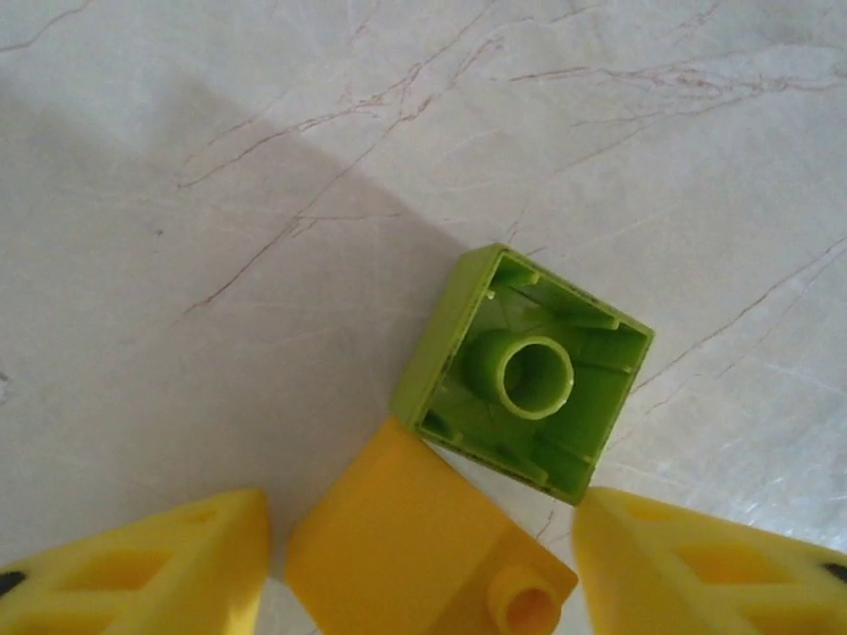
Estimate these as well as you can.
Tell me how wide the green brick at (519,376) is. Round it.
Somewhere near 4cm.
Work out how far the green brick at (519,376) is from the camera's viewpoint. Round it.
10cm, roughly.
